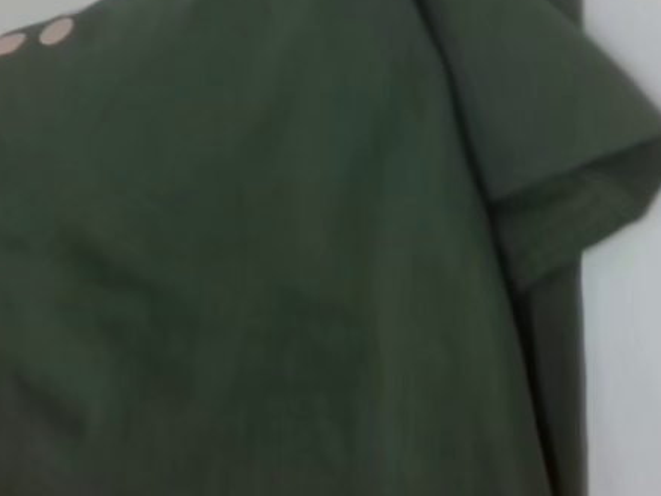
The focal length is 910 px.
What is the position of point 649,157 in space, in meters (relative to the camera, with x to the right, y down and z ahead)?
(0.086, -0.024, 0.254)

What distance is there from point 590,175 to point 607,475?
8.1 cm

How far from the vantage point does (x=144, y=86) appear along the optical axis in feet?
1.112

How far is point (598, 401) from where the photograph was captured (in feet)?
0.799

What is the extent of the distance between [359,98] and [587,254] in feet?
0.294

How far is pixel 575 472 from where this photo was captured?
24.1 cm

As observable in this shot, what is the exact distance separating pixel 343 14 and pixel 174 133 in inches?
2.89

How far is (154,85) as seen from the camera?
0.338 metres

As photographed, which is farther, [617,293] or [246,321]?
[246,321]

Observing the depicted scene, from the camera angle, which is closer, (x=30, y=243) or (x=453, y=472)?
(x=453, y=472)

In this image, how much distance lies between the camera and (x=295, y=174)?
0.300 meters

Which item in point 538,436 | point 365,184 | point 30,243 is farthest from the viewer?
point 30,243

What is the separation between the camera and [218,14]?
337mm

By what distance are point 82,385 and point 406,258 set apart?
12.5cm

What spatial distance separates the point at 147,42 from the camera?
0.347 metres

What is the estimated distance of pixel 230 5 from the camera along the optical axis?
33.6 cm

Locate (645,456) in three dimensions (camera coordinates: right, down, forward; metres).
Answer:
(0.079, 0.052, 0.235)

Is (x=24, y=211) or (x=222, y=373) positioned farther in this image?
(x=24, y=211)

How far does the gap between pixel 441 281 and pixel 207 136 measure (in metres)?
0.106

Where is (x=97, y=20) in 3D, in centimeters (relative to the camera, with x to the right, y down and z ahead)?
(-9.2, -9.0, 35.9)

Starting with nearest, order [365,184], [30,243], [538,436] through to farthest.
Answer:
[538,436] → [365,184] → [30,243]

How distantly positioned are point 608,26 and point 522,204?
58mm

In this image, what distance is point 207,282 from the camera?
11.92 inches
